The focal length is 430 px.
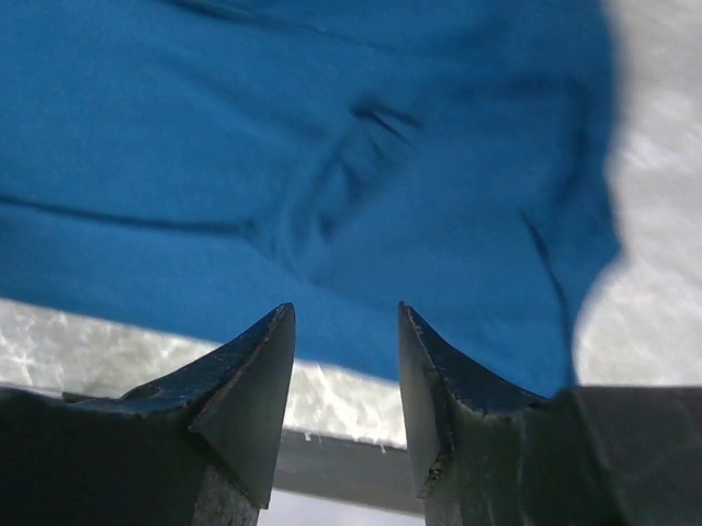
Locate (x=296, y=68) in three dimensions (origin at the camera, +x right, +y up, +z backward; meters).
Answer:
(-0.034, 0.102, -0.228)

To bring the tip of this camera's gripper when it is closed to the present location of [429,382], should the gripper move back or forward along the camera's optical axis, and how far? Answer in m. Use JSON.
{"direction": "back", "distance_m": 0.067}

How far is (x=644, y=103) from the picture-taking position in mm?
203

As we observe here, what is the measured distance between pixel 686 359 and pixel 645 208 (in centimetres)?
11.9

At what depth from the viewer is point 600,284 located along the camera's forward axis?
262 millimetres

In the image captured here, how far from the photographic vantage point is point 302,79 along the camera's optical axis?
9.08 inches

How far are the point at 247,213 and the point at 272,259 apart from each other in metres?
0.038

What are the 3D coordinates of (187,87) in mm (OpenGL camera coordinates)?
(-102, 102, -251)

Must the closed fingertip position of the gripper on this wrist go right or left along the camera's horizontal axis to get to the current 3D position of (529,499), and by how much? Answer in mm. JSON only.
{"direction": "right", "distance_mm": 22}

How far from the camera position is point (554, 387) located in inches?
12.10

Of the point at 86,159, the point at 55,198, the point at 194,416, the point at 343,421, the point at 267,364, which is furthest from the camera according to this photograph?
the point at 343,421

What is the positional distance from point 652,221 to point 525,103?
0.327ft

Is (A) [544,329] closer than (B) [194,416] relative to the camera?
No

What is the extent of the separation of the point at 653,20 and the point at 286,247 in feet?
0.761

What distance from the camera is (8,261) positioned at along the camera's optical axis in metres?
0.398

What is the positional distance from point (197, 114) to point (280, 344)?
7.61 inches

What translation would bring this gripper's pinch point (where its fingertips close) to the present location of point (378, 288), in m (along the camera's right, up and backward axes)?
(0.018, -0.001, -0.149)

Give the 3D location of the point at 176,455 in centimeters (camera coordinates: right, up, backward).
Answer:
(-2.4, -2.6, -5.7)

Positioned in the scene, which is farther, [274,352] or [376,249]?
[376,249]

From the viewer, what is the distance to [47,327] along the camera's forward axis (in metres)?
0.450

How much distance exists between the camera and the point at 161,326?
0.395 metres

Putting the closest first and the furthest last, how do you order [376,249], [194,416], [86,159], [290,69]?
1. [194,416]
2. [290,69]
3. [376,249]
4. [86,159]

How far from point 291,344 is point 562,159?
0.168 meters

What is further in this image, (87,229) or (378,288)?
(87,229)

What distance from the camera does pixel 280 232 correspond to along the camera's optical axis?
295 millimetres

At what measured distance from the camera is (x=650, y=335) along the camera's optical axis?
10.78 inches

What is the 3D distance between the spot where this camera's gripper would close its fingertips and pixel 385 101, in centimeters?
12.8
